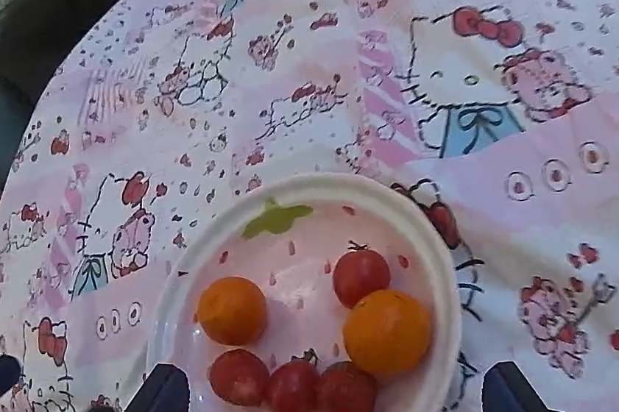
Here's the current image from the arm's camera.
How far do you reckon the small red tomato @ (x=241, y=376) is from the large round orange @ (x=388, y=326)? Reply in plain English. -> I'd say 88 millimeters.
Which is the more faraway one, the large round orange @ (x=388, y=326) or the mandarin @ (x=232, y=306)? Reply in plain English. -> Looks like the mandarin.
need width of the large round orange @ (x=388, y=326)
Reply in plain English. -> Around 41 millimeters, I'd say.
